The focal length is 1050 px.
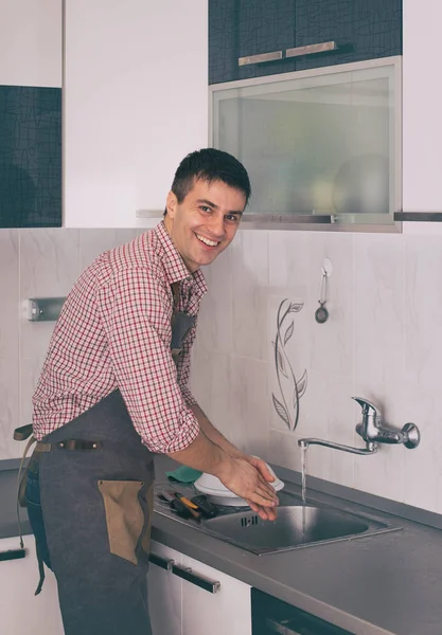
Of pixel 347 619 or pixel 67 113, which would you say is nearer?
pixel 347 619

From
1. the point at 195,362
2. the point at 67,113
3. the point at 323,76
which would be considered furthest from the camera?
the point at 195,362

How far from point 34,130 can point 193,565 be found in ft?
4.00

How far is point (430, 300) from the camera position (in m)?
2.45

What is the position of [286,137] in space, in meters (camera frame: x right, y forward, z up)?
(0.16, 2.53, 0.43)

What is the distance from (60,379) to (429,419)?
34.0 inches

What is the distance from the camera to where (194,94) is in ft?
9.10

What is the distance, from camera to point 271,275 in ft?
9.93

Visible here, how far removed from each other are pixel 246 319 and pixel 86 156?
703mm

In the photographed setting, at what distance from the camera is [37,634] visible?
2.75 m

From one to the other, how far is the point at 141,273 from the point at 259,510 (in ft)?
1.98

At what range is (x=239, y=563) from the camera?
2.26m

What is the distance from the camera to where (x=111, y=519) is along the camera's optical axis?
2387 mm

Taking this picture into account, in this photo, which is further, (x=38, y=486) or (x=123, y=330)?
(x=38, y=486)

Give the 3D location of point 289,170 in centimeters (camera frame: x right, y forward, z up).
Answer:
(17, 253, 35)

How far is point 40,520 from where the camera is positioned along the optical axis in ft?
8.51

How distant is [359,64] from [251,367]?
1.16m

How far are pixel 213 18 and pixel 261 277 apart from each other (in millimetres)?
770

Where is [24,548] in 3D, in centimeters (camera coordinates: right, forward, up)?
(-51, 271, -60)

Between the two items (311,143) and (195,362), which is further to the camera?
(195,362)

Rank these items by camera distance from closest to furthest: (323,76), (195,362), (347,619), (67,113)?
(347,619) → (323,76) → (67,113) → (195,362)

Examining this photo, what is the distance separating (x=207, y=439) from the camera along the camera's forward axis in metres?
2.26

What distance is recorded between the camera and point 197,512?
8.68 ft
